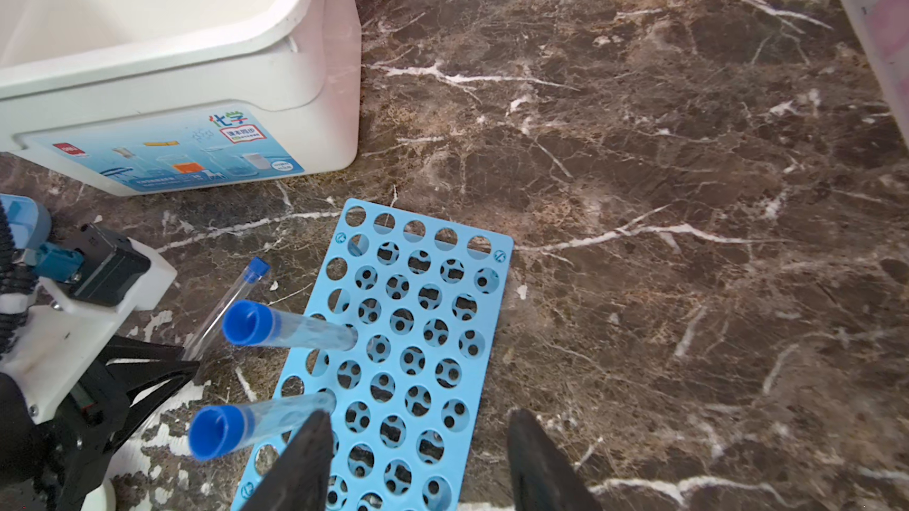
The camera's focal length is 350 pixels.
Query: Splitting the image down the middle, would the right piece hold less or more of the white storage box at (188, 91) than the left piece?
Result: less
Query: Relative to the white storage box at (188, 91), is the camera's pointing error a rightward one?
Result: yes
